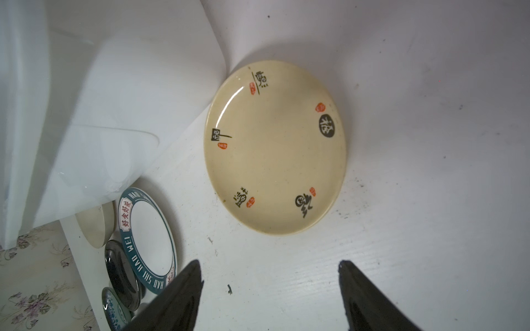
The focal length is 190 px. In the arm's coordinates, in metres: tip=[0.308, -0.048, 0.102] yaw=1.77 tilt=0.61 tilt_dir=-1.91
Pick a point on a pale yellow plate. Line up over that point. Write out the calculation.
Pale yellow plate: pixel (275, 141)
Spot straight below the gripper: (312, 211)
Error right in the picture ≈ -0.041 m
Error up in the picture ≈ 0.055 m
Picture right, in the arm's axes = (cos(yaw), sin(yaw)) = (cos(1.77), sin(1.77)) = (-0.198, 0.980)
Picture up, in the arm's axes = (-sin(yaw), cos(yaw)) = (-0.980, -0.198)
Move = error right × picture right + error up × picture up = -0.041 × (-0.198, 0.980) + 0.055 × (-0.980, -0.198) = (-0.046, -0.051) m
Target = tip + move = (0.308, -0.048) + (-0.046, -0.051) = (0.262, -0.099) m
Length of the move = √((-0.046)² + (-0.051)²) = 0.069 m
Lined up before moving (within 0.02 m)? 0.069 ≥ 0.02, so no
